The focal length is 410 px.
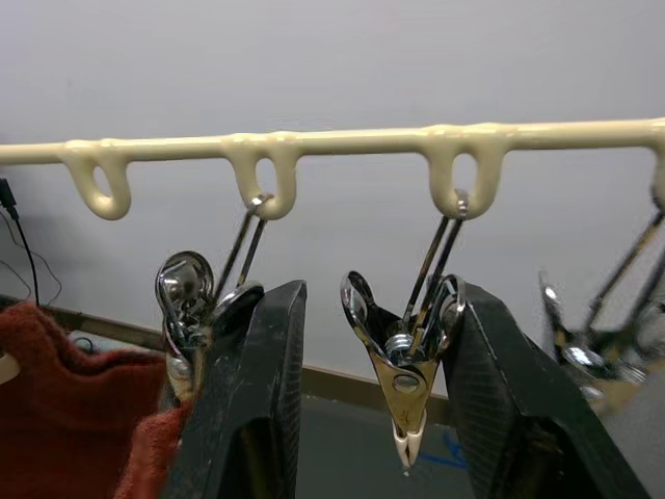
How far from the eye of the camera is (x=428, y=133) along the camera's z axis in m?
0.112

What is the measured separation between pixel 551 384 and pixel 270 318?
49 mm

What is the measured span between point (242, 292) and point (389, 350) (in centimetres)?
3.6

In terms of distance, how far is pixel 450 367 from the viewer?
0.087 metres

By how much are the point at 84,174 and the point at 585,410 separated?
14.9 centimetres

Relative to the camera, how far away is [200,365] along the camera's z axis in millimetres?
85

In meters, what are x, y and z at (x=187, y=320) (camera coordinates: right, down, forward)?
(-0.034, 0.017, 0.094)

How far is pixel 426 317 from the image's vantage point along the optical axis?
0.087 meters

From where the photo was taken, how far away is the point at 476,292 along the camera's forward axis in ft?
0.283

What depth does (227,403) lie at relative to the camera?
0.202 ft

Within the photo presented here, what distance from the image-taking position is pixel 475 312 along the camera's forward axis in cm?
7.9

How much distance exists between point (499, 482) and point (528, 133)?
8.8 cm

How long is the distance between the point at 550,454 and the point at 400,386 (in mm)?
39

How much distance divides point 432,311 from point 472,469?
0.031 meters

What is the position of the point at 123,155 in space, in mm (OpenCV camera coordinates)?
(-68, -30, 130)

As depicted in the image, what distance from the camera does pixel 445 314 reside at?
85 mm

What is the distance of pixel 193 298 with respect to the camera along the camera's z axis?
0.095m

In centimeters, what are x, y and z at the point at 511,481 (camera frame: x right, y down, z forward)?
(3.0, 3.9, 6.6)
